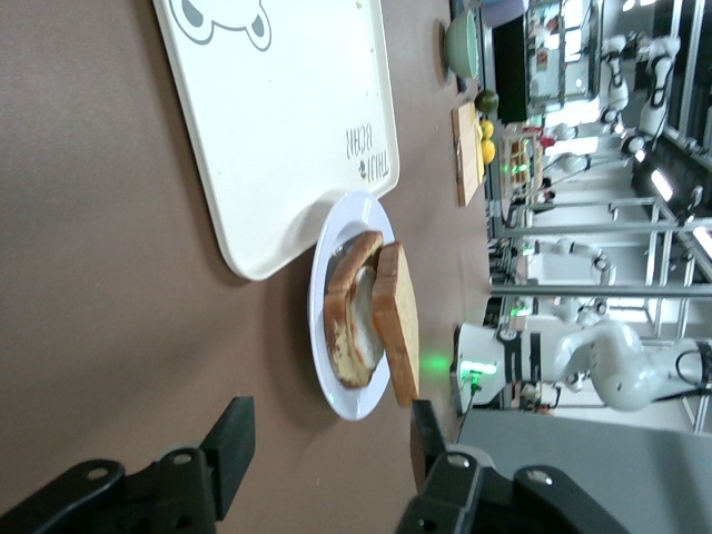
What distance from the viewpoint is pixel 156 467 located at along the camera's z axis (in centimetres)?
11.3

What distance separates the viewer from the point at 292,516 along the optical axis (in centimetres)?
36.0

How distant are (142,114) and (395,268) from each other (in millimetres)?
227

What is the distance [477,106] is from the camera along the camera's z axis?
1226mm

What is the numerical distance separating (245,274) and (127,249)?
0.265ft

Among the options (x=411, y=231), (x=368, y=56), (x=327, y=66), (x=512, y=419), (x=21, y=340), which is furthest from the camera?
(x=512, y=419)

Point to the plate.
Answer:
[334,244]

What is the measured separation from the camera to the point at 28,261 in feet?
0.59

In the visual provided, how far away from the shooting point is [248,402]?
16.0cm

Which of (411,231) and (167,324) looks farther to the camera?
(411,231)

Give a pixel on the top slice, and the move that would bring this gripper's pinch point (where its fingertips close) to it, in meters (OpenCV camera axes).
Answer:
[398,322], offset (0.043, -0.021, 0.194)

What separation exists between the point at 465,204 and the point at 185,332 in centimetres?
94.5

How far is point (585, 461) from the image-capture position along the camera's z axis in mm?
871

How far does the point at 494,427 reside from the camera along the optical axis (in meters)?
1.01

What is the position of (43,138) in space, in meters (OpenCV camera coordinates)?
(-0.136, -0.058, 0.185)

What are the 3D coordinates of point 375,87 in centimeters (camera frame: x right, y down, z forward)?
(2.0, -23.4, 54.4)

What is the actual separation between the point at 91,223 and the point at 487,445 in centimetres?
95.7

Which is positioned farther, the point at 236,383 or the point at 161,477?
the point at 236,383

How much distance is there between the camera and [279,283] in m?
0.35
